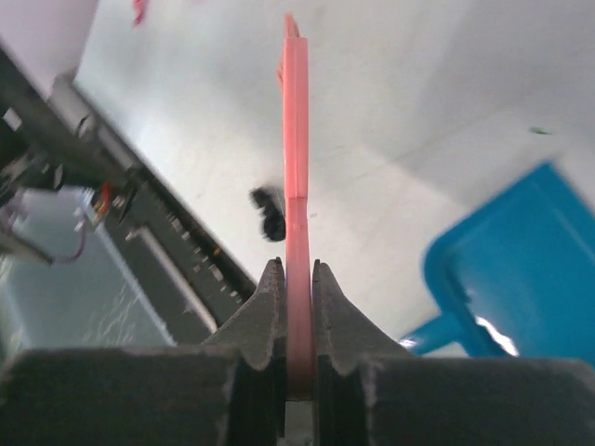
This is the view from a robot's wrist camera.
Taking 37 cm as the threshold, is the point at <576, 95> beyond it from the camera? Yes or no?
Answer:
no
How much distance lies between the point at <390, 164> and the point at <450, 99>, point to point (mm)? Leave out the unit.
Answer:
68
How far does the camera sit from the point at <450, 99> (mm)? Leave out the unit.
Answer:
307
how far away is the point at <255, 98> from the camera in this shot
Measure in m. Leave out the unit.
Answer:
0.441
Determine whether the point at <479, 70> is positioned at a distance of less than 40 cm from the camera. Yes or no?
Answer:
yes
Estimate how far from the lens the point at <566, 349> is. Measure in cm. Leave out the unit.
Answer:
24.8
